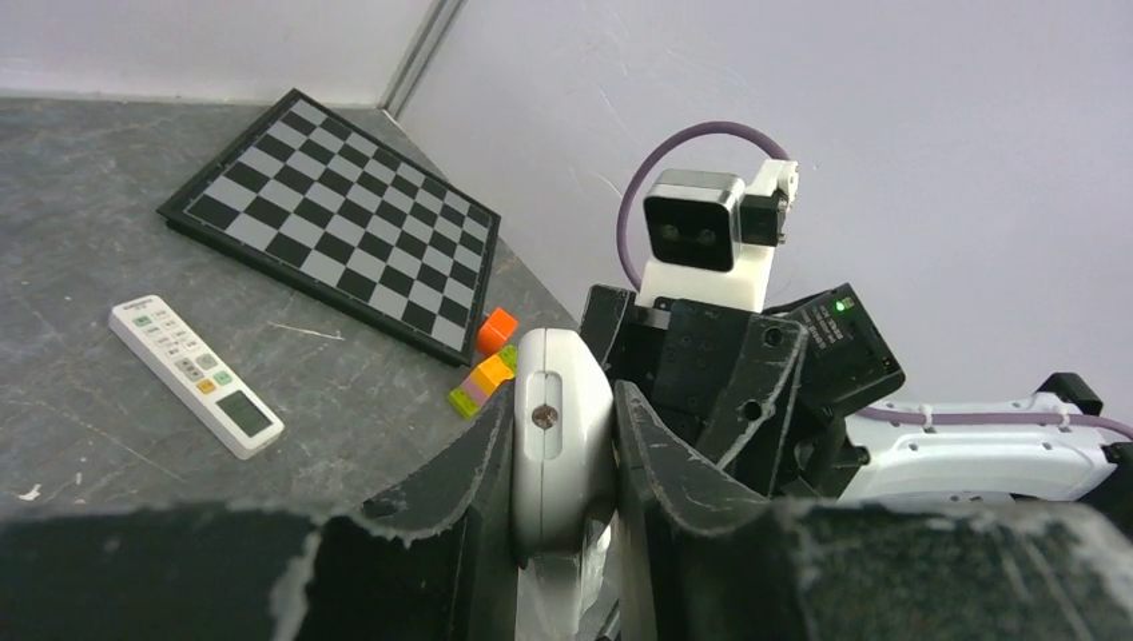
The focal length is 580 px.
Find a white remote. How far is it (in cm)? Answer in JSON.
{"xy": [147, 326], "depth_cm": 42.9}
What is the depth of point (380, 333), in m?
0.59
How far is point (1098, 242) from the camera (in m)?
0.59
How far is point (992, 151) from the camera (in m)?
0.61
